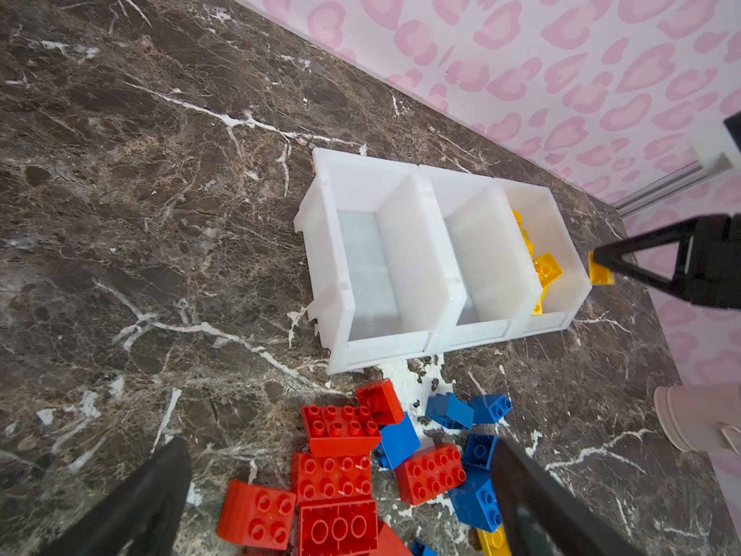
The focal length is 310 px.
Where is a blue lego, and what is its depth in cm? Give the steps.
Location: (399, 445)
Endpoints: (385, 426), (407, 458)
Apparent size = √((407 - 385)² + (458 - 426)²) = 39 px
Physical size ≈ 3.3 cm
Depth = focal length × physical size / apparent size = 310 × 3.3 / 39 = 26.2 cm
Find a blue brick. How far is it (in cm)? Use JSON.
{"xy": [474, 501], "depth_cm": 27.7}
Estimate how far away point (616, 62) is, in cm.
49.5
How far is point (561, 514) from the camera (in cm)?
6.7
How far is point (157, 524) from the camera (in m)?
0.08
